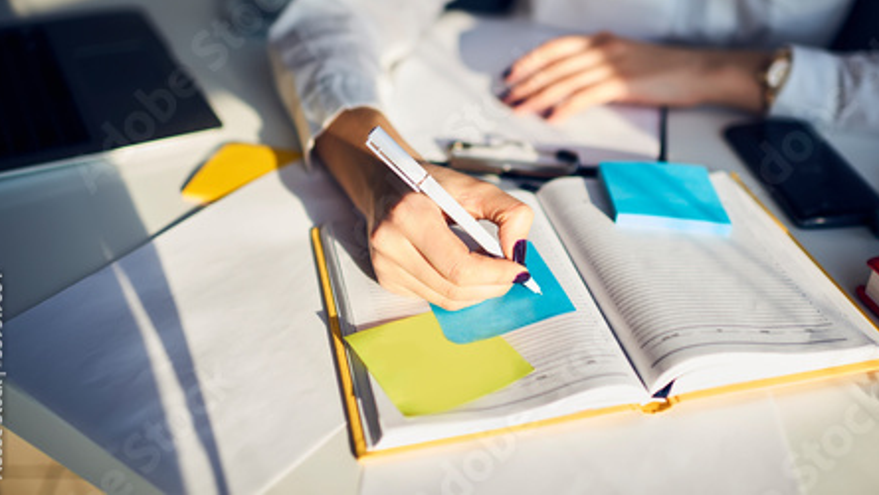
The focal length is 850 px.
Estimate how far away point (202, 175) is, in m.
0.607
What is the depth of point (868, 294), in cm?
53.0
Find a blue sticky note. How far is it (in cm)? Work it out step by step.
Pixel: (507, 307)
Edge pixels: (444, 335), (559, 284)
Size in the image = √((559 - 444)² + (335 - 284)²) = 126 px
Actual size ≈ 7.1 cm
Depth = focal length · actual size / size in the image = 850 · 7.1 / 126 = 47.9 cm
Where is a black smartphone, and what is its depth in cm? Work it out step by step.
Pixel: (804, 173)
Edge pixels: (731, 125), (870, 220)
Size in the image = √((870 - 731)² + (220 - 125)²) = 168 px
Actual size ≈ 12.6 cm
Depth = focal length · actual size / size in the image = 850 · 12.6 / 168 = 63.8 cm
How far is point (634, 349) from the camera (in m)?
0.461
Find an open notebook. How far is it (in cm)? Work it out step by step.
Pixel: (622, 321)
Edge pixels: (337, 345), (854, 303)
Size in the image = √((854 - 337)² + (345 - 303)²) = 519 px
Actual size ≈ 29.3 cm
Depth = focal length · actual size / size in the image = 850 · 29.3 / 519 = 48.0 cm
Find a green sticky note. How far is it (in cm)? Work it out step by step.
Pixel: (434, 365)
Edge pixels: (351, 347), (529, 373)
Size in the image = √((529 - 351)² + (373 - 347)²) = 180 px
Actual size ≈ 9.4 cm
Depth = focal length · actual size / size in the image = 850 · 9.4 / 180 = 44.4 cm
